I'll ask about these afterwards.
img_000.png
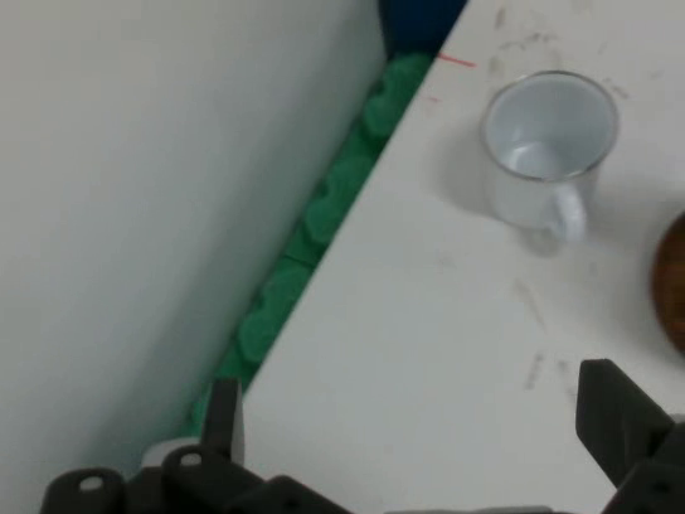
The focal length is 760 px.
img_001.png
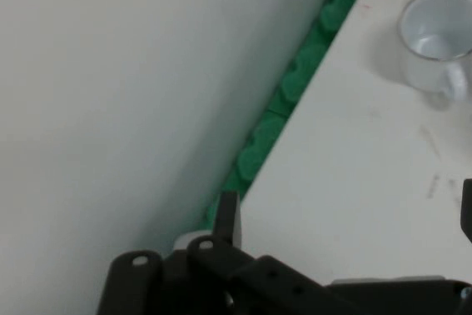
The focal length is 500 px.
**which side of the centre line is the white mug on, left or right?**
right

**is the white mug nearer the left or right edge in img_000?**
right

